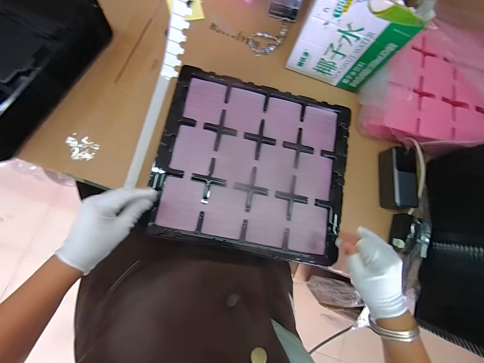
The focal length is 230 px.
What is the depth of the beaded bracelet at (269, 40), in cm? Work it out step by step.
Opposite edges: (247, 45), (291, 23)
Physical size ≈ 11.7 cm
Size in the image = √((291 - 247)² + (45 - 23)²) = 49 px
Distance from the camera = focal length × physical size / size in the image = 230 × 11.7 / 49 = 54.9 cm
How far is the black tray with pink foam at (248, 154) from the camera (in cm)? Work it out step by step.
Opposite edges: (158, 147), (344, 183)
Physical size ≈ 37.5 cm
Size in the image = √((344 - 158)² + (183 - 147)²) = 189 px
Distance from the camera = focal length × physical size / size in the image = 230 × 37.5 / 189 = 45.6 cm
